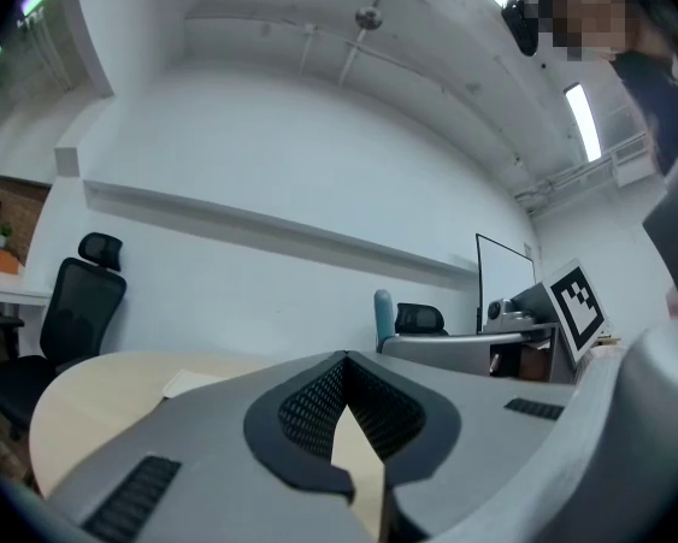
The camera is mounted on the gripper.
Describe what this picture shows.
A wide-angle view past a grey gripper with black textured fingers shows a white-walled room with office chairs, a pale rounded table, a whiteboard, a black-and-white square marker and part of a person at the upper right.
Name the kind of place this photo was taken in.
It looks like an office or workshop room indoors.
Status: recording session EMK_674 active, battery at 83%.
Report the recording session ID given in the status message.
EMK_674
How far apart, point to point, are the surface at (382, 243) and the point seen at (199, 379) in mm? Roughly is fine.
1052 millimetres
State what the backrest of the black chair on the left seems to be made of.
It seems to be made of mesh fabric on a plastic frame.
